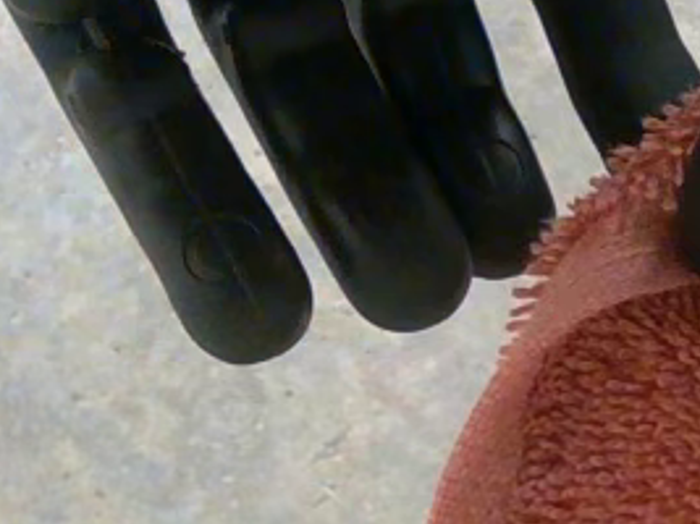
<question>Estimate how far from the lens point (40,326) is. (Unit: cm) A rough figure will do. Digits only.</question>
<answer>59</answer>
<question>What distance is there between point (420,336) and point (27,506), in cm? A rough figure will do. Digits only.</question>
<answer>23</answer>
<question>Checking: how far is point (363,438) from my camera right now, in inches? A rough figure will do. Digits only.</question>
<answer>24</answer>
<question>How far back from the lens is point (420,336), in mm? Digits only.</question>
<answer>612</answer>
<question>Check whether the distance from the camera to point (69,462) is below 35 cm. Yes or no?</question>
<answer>no</answer>
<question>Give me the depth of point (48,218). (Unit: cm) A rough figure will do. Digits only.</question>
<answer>60</answer>
